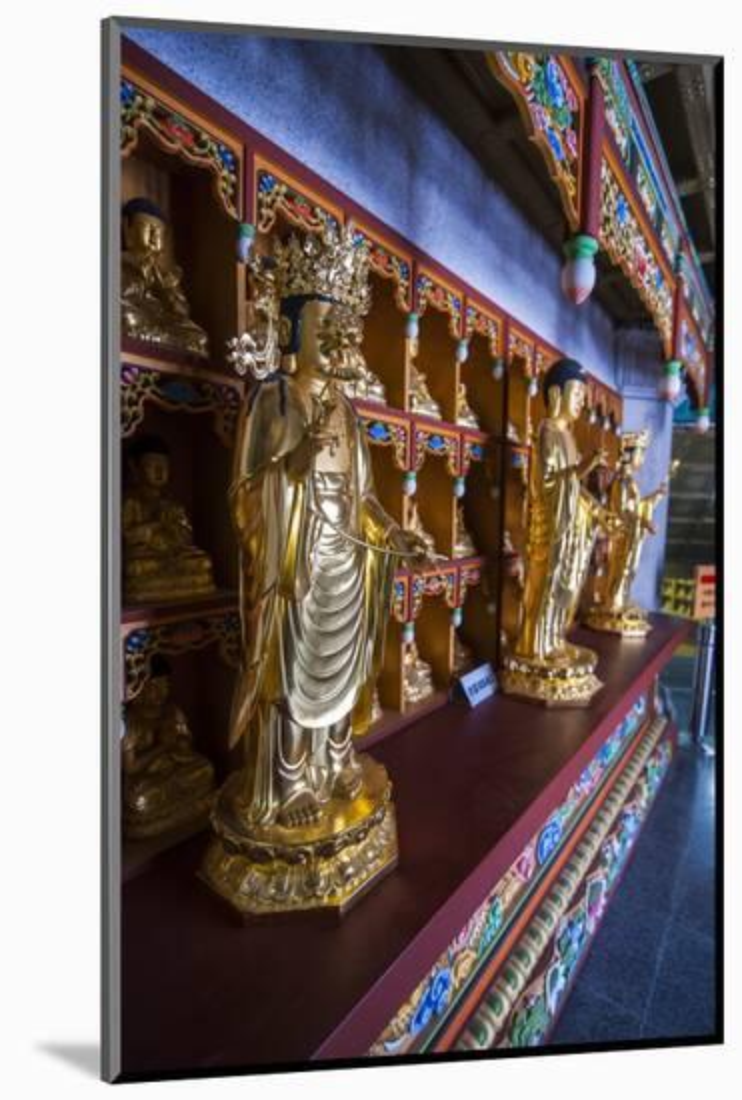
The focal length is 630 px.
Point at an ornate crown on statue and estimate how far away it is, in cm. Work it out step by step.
Pixel: (325, 267)
Opposite edges: (275, 257), (367, 275)
Span in the image = √((367 − 275)² + (275 − 257)²) = 94 px
Actual span ≈ 14.8 cm
Distance from the camera = focal length × actual span ÷ span in the image = 630 × 14.8 ÷ 94 = 99.2 cm
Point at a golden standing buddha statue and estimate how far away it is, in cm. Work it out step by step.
Pixel: (305, 601)
Opposite edges: (305, 907), (329, 223)
Span in the image = √((329 − 305)² + (907 − 223)²) = 684 px
Actual span ≈ 108.4 cm
Distance from the camera = focal length × actual span ÷ span in the image = 630 × 108.4 ÷ 684 = 99.8 cm
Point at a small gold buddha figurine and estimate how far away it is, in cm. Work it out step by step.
Pixel: (557, 555)
Opposite edges: (549, 703), (565, 359)
Span in the image = √((565 − 549)² + (703 − 359)²) = 344 px
Actual span ≈ 106.4 cm
Distance from the camera = focal length × actual span ÷ span in the image = 630 × 106.4 ÷ 344 = 194.9 cm
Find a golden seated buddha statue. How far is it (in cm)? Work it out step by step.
Pixel: (161, 763)
Opposite edges: (155, 657), (167, 831)
Span in the image = √((167 − 155)² + (831 − 657)²) = 174 px
Actual span ≈ 31.6 cm
Distance from the camera = focal length × actual span ÷ span in the image = 630 × 31.6 ÷ 174 = 114.4 cm
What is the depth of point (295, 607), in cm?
98.0
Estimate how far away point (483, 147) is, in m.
1.774
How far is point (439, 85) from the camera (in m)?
1.532
